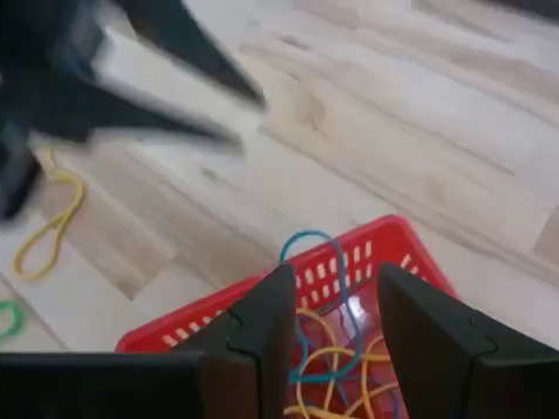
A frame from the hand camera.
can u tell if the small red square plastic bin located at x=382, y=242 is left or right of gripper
right
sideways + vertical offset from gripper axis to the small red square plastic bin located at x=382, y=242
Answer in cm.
3.2 right, then 2.9 down
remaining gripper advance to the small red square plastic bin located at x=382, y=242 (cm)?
8.5
